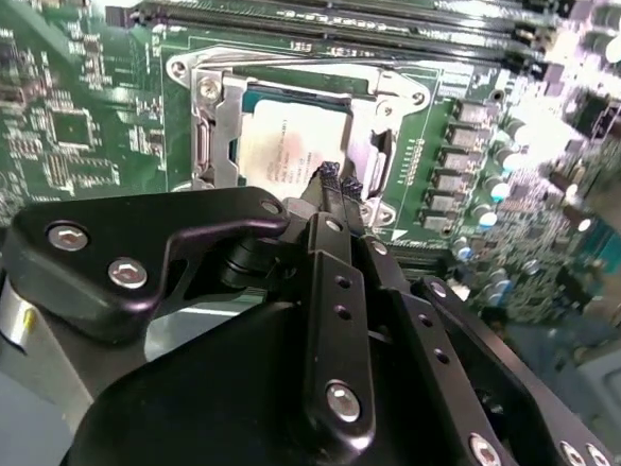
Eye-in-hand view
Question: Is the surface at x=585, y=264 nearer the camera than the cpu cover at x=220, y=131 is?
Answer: No.

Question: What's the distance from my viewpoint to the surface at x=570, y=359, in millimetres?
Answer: 198 mm.

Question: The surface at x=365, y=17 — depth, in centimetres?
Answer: 14.9 cm.

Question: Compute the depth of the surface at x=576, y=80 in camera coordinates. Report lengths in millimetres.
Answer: 166 mm.

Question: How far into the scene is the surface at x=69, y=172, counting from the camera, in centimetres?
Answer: 18.1 cm.

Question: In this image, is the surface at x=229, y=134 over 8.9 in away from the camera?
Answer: No.

